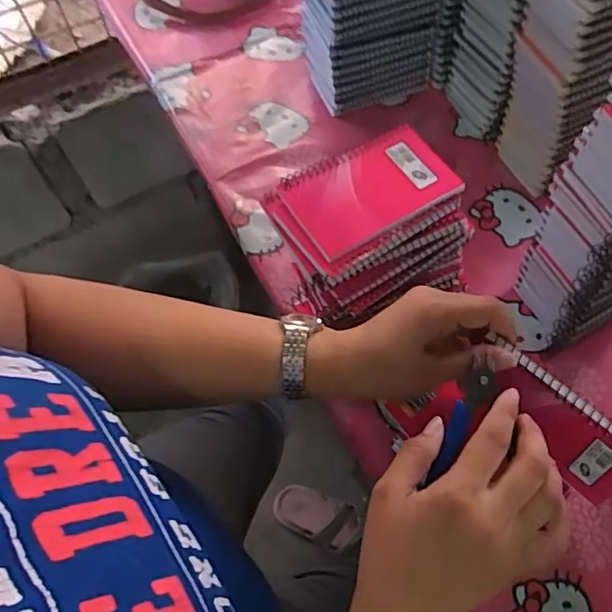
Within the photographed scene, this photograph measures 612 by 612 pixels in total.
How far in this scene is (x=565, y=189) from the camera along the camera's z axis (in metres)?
0.477

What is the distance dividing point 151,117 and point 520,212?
0.742m

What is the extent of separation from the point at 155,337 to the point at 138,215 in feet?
3.107

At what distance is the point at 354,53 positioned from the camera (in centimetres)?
71.4

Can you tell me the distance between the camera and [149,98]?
1.151m

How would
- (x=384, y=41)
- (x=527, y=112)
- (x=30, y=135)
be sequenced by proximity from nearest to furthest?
(x=527, y=112) → (x=384, y=41) → (x=30, y=135)

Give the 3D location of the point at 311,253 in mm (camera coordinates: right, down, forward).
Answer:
(7, -38, 460)

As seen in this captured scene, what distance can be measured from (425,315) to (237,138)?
0.469m

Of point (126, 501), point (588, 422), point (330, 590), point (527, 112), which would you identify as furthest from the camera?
point (527, 112)

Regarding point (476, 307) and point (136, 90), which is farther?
point (136, 90)

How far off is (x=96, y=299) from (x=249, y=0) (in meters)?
0.636

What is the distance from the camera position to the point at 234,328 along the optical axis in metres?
0.405

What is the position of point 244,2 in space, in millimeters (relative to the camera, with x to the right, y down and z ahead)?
(-73, -405, 884)

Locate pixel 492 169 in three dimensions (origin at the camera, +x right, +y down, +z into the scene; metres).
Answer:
(0.231, -0.162, 0.703)

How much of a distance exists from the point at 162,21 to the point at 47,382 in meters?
0.712

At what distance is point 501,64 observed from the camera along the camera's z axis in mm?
655

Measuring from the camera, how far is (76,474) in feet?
0.885

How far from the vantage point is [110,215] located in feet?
4.170

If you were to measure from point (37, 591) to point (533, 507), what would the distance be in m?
0.238

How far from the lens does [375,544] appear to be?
0.994ft

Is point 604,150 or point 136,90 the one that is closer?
point 604,150

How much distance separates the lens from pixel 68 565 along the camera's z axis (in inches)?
9.21
